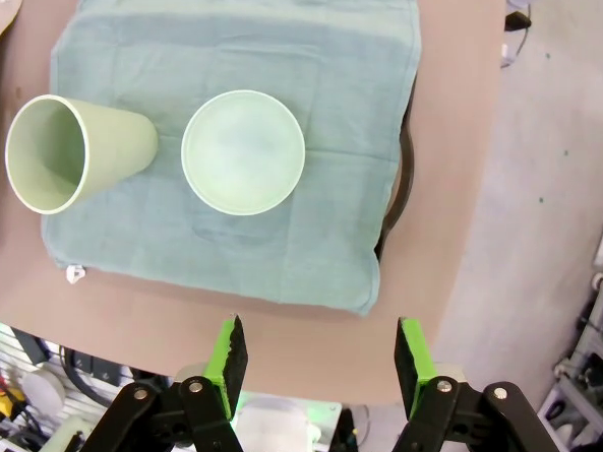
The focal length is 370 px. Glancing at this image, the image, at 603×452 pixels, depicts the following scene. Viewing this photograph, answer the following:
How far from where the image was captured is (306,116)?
0.367 meters

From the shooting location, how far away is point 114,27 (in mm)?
331

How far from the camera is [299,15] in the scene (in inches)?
13.18

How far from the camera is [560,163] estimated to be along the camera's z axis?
1.247 m

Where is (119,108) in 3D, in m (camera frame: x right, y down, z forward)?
(-0.202, -0.131, 0.363)

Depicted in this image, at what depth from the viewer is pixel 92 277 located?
0.422 meters

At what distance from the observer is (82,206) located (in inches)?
15.36

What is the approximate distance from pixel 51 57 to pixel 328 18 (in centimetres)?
31.4

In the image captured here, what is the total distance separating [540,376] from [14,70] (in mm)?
2211

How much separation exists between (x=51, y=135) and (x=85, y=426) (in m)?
0.724

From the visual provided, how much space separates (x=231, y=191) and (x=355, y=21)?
213mm

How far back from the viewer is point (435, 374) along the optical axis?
0.338ft

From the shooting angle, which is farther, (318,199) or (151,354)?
(151,354)

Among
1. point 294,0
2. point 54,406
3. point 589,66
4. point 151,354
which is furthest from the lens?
point 589,66

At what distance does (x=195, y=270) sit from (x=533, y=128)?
1377 millimetres

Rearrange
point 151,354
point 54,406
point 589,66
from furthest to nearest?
point 589,66, point 54,406, point 151,354

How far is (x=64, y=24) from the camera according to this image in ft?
1.118

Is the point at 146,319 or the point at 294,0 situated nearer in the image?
the point at 294,0

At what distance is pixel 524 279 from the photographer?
4.518ft

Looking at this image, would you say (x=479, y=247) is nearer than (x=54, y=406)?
No

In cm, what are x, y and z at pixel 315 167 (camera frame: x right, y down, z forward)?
(1.5, -6.1, 38.0)

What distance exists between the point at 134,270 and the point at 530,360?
1.808 m

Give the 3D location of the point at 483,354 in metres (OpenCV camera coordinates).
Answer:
(0.822, 0.585, 1.469)
